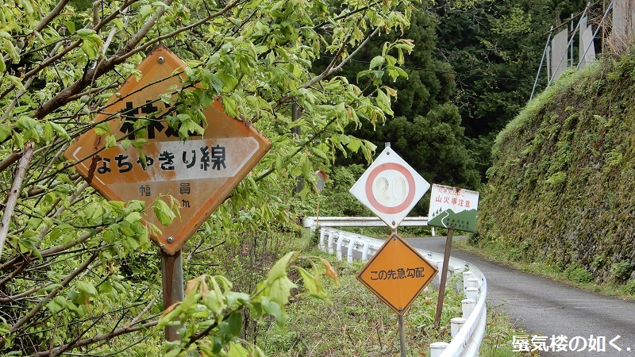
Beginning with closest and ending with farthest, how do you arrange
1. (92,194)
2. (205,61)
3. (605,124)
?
(205,61) → (92,194) → (605,124)

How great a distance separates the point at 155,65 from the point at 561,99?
2109cm

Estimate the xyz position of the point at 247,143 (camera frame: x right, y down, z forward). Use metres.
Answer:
(-0.33, -0.17, 3.89)

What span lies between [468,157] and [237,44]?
125ft

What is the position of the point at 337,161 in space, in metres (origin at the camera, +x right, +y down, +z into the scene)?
(1.00, -0.85, 40.50)

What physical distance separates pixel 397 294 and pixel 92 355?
386 cm

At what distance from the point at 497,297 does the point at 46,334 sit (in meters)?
9.47

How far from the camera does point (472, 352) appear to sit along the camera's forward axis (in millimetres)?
6672

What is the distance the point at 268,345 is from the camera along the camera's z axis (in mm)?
11406

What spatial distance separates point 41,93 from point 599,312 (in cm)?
959

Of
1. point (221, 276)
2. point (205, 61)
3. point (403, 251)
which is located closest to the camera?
point (221, 276)

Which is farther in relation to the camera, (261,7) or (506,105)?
(506,105)

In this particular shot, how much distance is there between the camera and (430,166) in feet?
133

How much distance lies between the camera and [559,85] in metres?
24.1

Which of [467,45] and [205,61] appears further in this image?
[467,45]

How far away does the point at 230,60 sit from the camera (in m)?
3.53

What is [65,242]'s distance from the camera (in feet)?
12.8

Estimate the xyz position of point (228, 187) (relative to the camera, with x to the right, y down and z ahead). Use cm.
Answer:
(-43, 4, 390)

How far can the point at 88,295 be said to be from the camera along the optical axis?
13.2ft

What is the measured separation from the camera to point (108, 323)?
7.72 meters

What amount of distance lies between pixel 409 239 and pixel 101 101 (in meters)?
27.6

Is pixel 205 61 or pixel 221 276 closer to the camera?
pixel 221 276

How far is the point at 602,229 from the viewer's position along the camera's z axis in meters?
18.0
